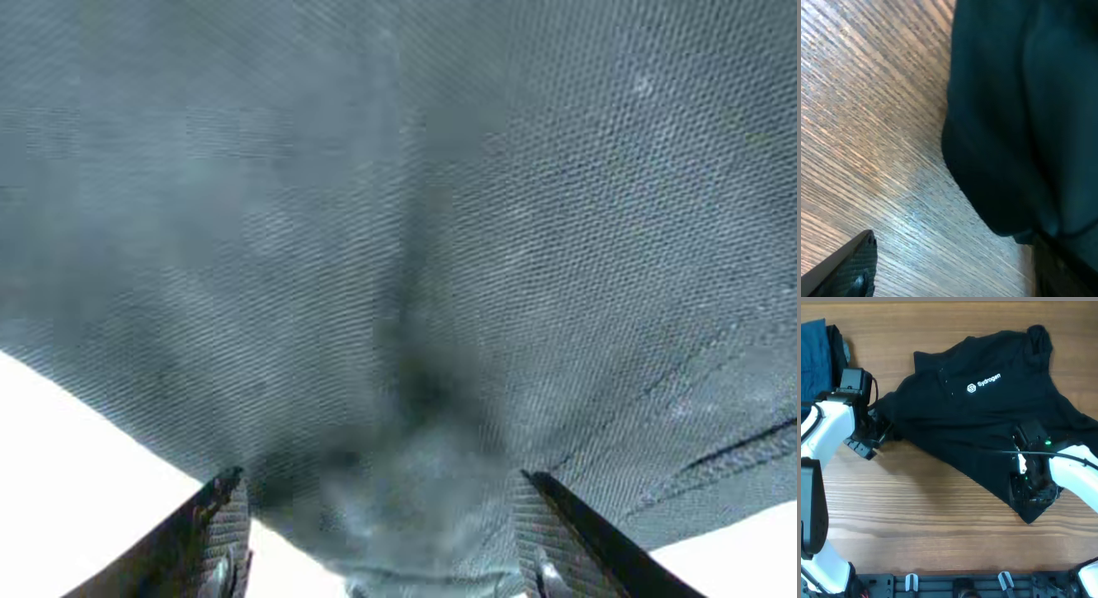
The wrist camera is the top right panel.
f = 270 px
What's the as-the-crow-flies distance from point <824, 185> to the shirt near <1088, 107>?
The distance is about 10.3 centimetres.
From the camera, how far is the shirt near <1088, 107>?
The camera is 9.8 centimetres from the shirt near <1088, 107>.
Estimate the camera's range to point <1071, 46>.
Somewhere near 8.8 centimetres.
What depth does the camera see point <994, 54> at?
The depth is 8.5 centimetres.
